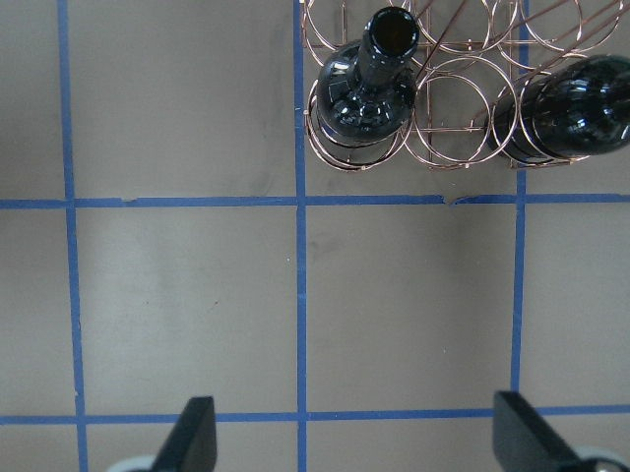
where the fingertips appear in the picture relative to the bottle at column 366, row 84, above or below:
Below.
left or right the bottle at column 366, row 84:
Right.
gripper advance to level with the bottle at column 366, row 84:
13.5 cm.
